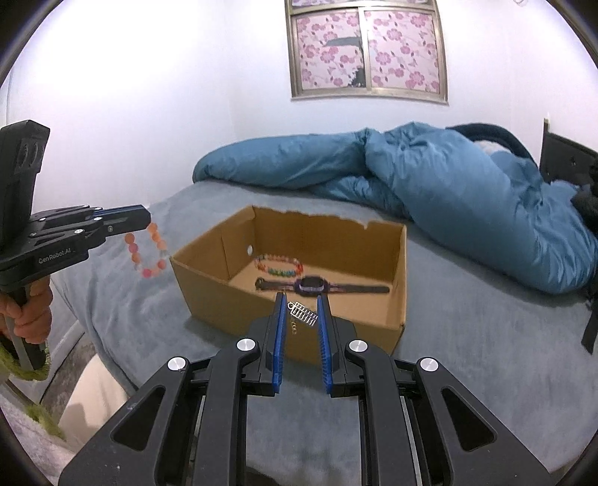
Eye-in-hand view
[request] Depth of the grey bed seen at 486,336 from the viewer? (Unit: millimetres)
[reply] Roughly 262 millimetres.
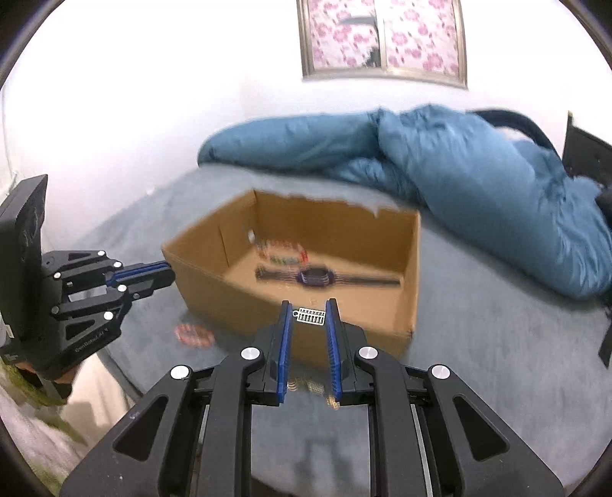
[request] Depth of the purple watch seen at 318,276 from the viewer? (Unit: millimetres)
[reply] Roughly 359 millimetres.
